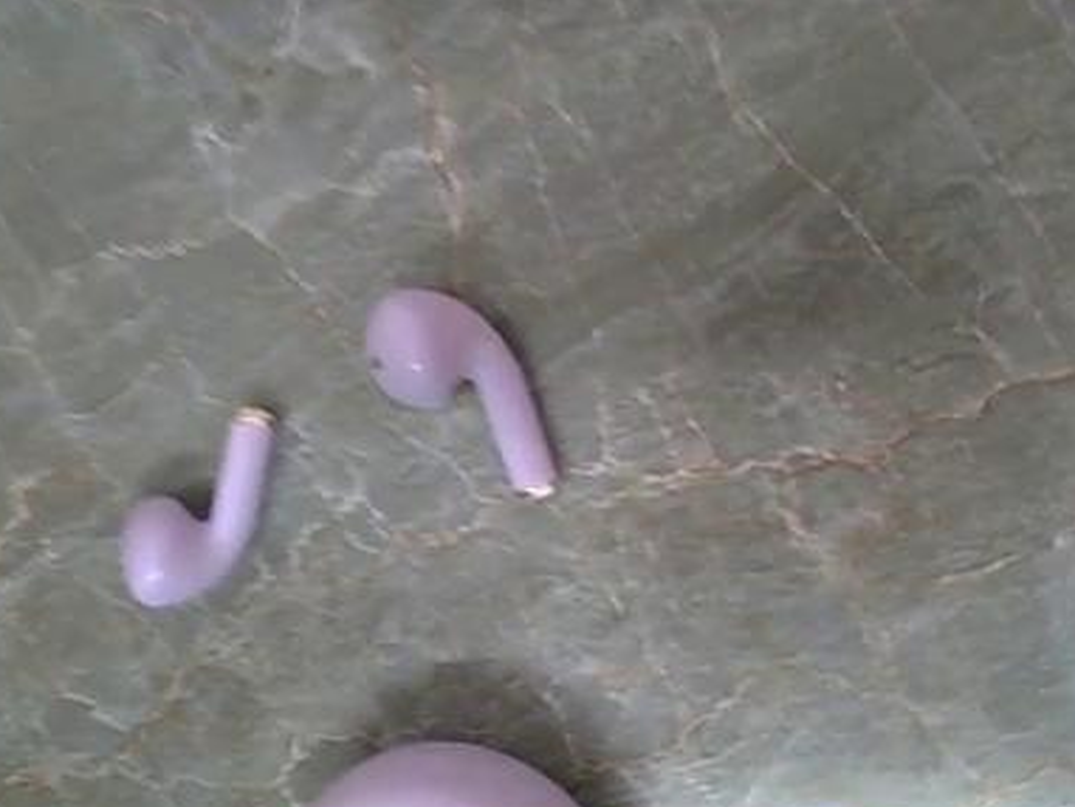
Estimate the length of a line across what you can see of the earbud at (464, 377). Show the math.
Physical size ≈ 2.7 cm
Edges: (372, 310), (543, 435)
Size in pixels = √((543 − 372)² + (435 − 310)²) = 212 px
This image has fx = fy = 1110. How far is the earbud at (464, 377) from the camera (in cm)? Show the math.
Depth = focal length × physical size ÷ size in pixels = 1110 × 2.7 ÷ 212 = 14.1 cm
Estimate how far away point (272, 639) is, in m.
0.166
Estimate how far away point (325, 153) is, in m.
0.150
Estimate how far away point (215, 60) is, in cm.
15.1
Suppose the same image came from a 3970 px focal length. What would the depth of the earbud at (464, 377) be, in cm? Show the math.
Depth = focal length × physical size ÷ size in pixels = 3970 × 2.7 ÷ 212 = 50.6 cm
